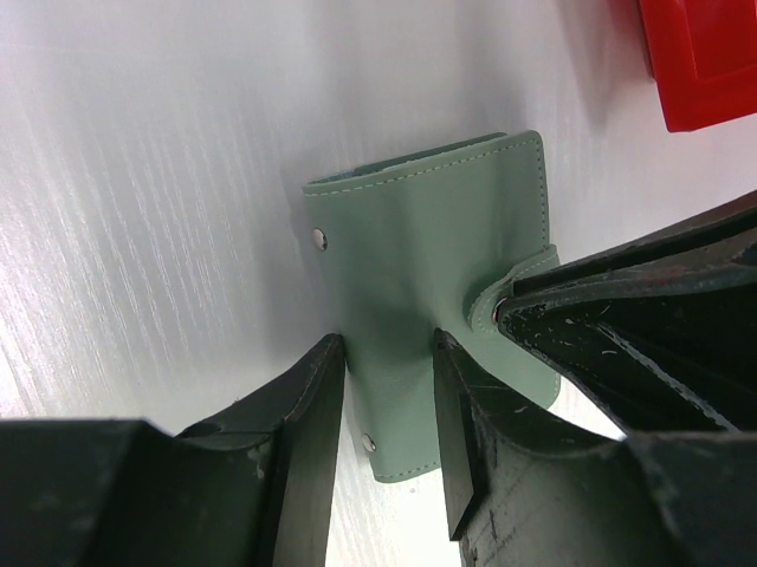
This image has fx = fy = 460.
State the distance between the gripper fingertips and the red bin near (698, 59).
[A] 8 inches
[B] 21 inches
[C] 13 inches
[D] 5 inches
D
Determine if the folded grey-green card holder near (432, 294) is positioned left of the end effector.
[A] Yes
[B] No
B
